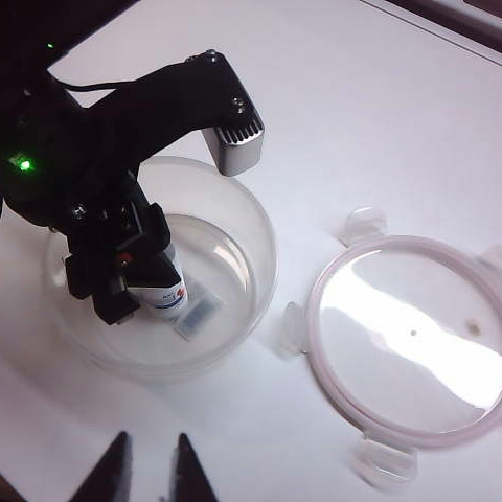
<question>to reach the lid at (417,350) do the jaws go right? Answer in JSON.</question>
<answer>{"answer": true}</answer>
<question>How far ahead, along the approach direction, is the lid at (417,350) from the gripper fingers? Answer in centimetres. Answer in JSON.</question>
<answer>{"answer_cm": 19.7}</answer>
